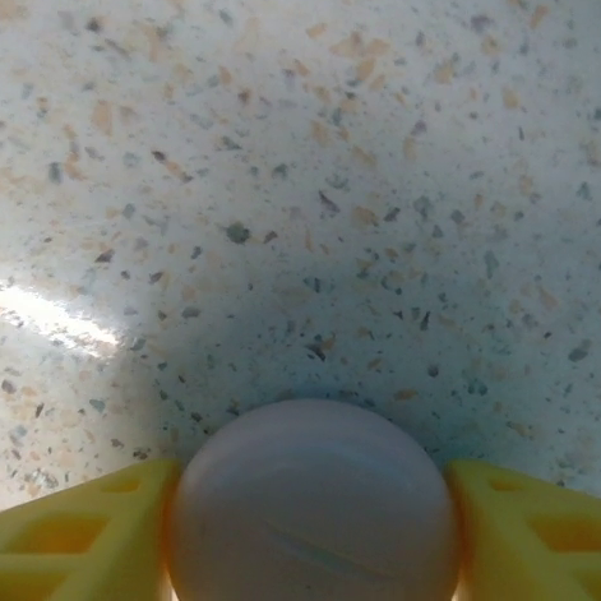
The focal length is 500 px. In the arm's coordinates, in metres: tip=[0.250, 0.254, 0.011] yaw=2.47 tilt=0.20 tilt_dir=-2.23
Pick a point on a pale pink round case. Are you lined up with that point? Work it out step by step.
Pale pink round case: at (310, 499)
Spot straight below the gripper: (312, 485)
Offset right in the picture ≈ 0.000 m
Offset up in the picture ≈ 0.009 m (measured in the arm's xy plane; from this camera angle, the point appears below the landing spot)
Picture right, in the arm's axes = (cos(yaw), sin(yaw)) = (cos(2.47), sin(2.47)) = (-0.783, 0.622)
Picture up, in the arm's axes = (-sin(yaw), cos(yaw)) = (-0.622, -0.783)
Move = offset right × picture right + offset up × picture up = 0.000 × (-0.783, 0.622) + 0.009 × (-0.622, -0.783) = (-0.006, -0.007) m
Target = tip + move = (0.250, 0.254) + (-0.006, -0.007) = (0.244, 0.247) m
Length of the move = √((-0.006)² + (-0.007)²) = 0.009 m
Lined up (within 0.02 m)? 0.009 < 0.02, so yes
